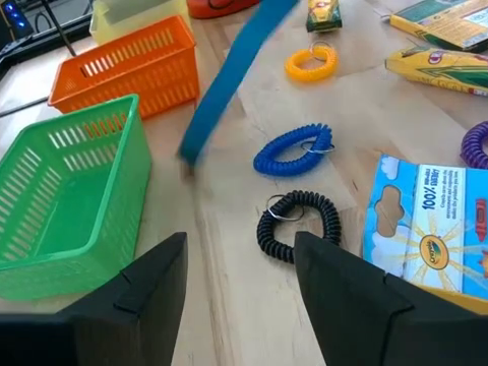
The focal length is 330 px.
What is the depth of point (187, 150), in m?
0.260
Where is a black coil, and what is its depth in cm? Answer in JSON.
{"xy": [279, 250], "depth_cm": 18.6}
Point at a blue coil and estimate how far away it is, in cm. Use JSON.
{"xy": [267, 166], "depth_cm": 23.5}
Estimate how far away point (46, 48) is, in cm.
64.9
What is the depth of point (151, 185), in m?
0.271
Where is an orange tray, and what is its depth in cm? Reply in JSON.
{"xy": [150, 70], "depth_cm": 30.0}
